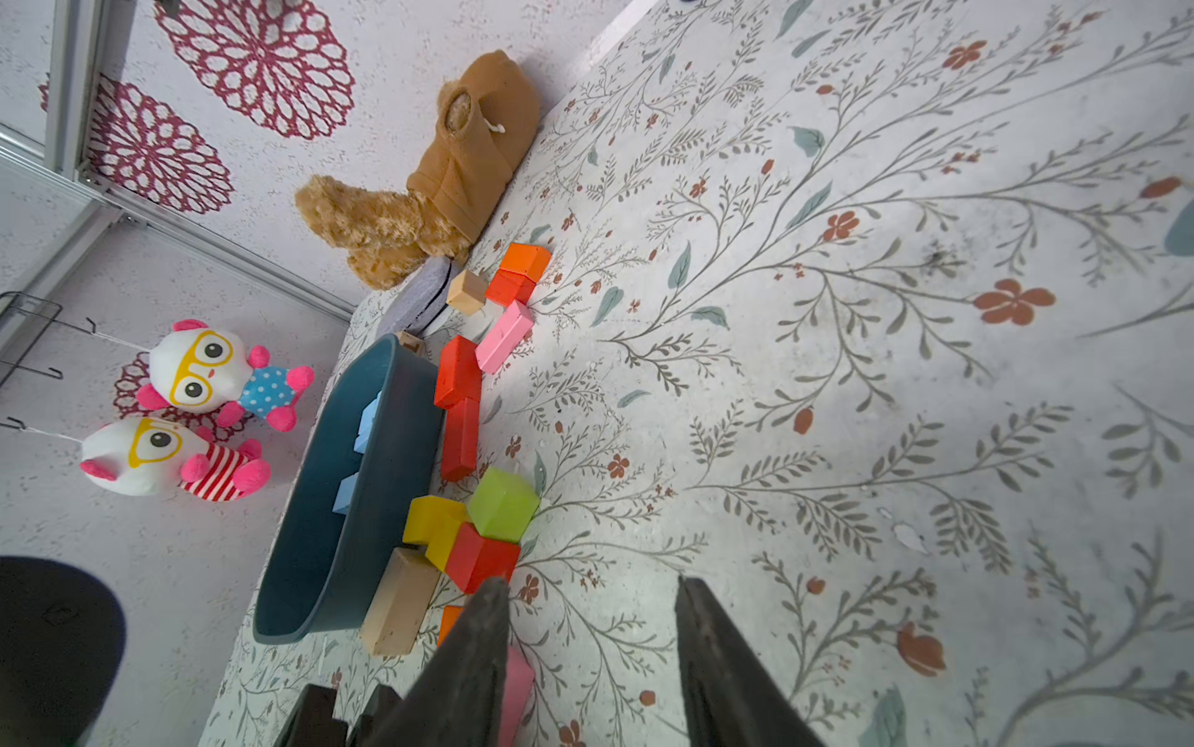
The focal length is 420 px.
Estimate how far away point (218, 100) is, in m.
0.571
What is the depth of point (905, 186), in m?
0.192
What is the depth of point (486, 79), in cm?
45.1
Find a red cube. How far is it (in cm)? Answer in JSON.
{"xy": [482, 558], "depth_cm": 25.0}
